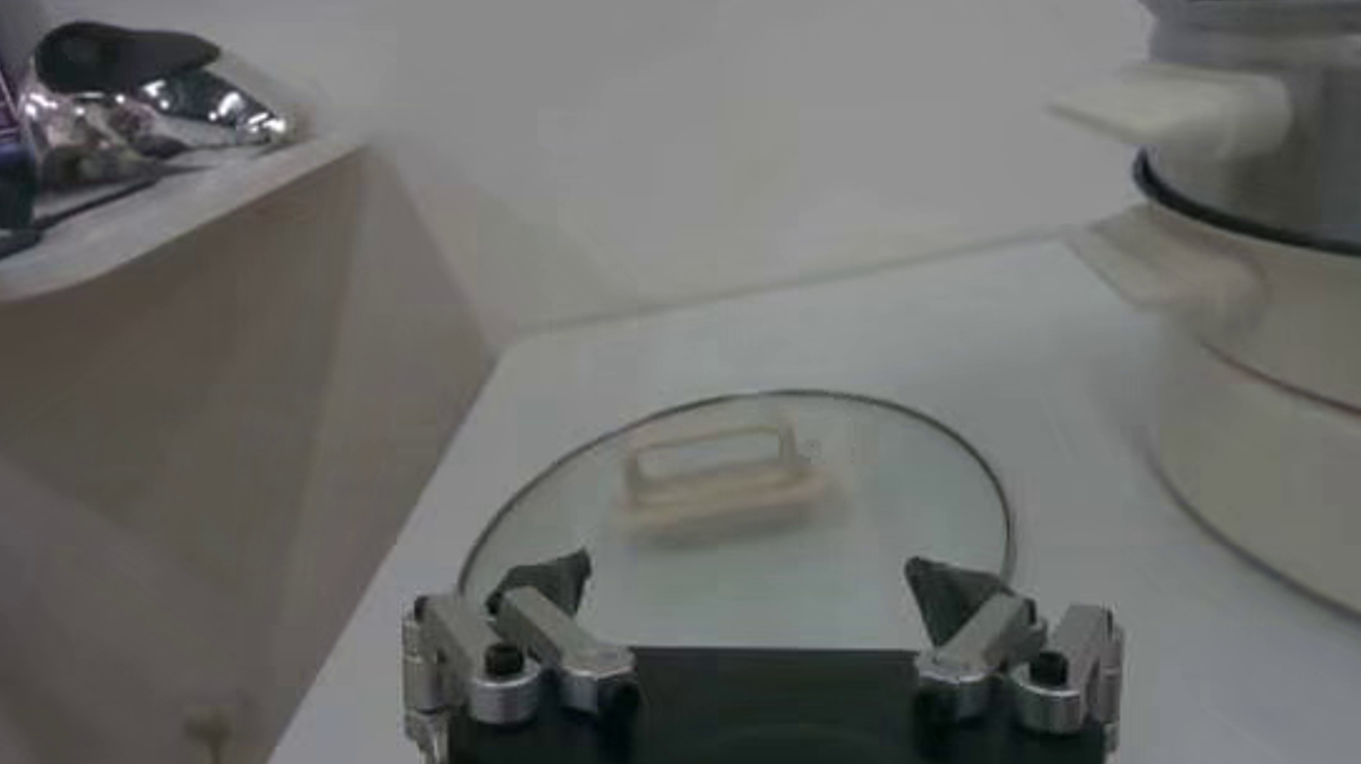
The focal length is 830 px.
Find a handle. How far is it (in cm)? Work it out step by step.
Pixel: (1173, 109)
Endpoints: (1066, 97), (1288, 123)
Size in the image = √((1288 - 1066)² + (123 - 97)²) = 224 px
Real size ≈ 7.7 cm
Distance = focal length · real size / size in the image = 830 · 7.7 / 224 = 28.5 cm
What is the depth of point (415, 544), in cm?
47.4
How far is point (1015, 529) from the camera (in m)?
0.39
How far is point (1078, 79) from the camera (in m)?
0.64
